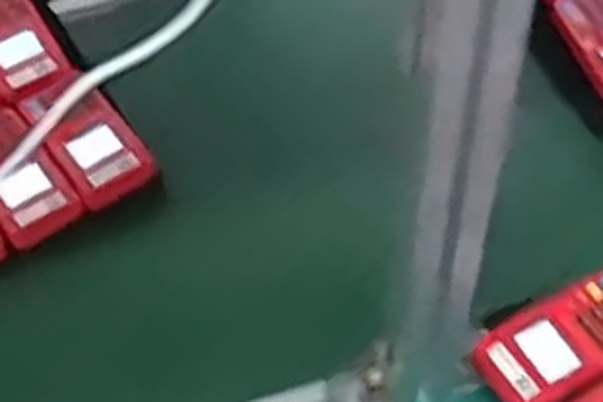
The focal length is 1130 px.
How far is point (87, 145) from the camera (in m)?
0.883
